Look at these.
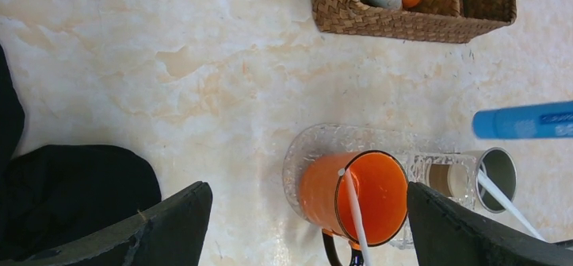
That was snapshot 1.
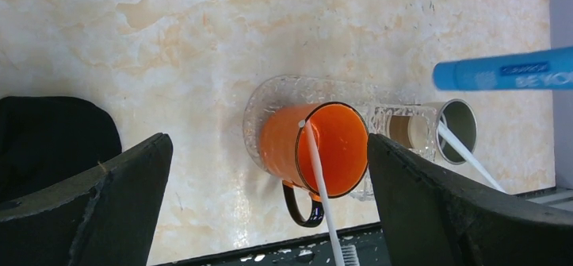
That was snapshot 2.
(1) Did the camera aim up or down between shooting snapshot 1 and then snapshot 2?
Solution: Down.
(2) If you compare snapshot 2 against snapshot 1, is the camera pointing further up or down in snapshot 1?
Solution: Up.
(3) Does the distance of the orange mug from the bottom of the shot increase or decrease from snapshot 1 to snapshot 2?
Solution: Increase.
